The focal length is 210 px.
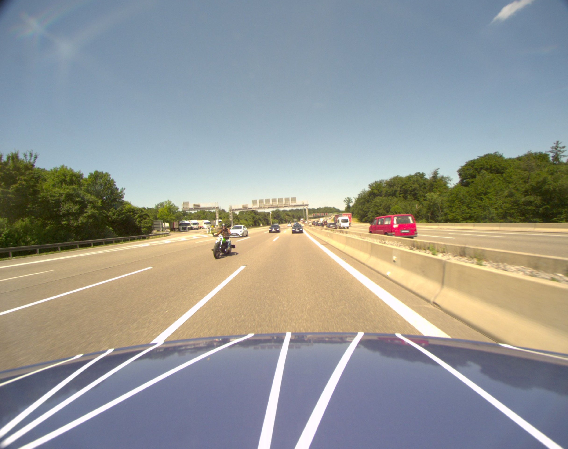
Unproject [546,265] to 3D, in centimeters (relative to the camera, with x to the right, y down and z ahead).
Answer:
(864, 137, 679)

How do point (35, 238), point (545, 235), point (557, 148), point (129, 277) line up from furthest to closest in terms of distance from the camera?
point (557, 148), point (35, 238), point (545, 235), point (129, 277)

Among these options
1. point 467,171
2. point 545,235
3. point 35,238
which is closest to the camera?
point 545,235

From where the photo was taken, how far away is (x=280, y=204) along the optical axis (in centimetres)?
6293

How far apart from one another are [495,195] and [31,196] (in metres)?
93.5

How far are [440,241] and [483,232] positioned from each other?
1727cm

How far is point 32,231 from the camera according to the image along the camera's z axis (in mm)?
22112

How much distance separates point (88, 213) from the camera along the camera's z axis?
2838 cm

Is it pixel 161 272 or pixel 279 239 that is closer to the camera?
pixel 161 272

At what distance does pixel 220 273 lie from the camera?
738cm

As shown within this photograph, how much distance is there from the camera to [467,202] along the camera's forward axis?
6348cm

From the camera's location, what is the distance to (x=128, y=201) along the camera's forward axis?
153 feet

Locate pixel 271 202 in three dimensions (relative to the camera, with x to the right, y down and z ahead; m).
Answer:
(-3.85, -6.31, 63.28)

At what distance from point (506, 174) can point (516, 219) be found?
25994mm

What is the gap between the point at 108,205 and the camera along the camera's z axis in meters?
36.7

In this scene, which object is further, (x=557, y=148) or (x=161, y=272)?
(x=557, y=148)

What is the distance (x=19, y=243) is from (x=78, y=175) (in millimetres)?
14749

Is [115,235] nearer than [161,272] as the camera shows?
No

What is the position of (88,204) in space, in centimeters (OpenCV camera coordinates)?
(-2642, -262, 2947)

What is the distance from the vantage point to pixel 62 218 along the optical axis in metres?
26.6

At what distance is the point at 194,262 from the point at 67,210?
2843cm

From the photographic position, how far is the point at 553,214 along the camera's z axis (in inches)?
1969

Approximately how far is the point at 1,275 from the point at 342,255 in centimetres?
1391
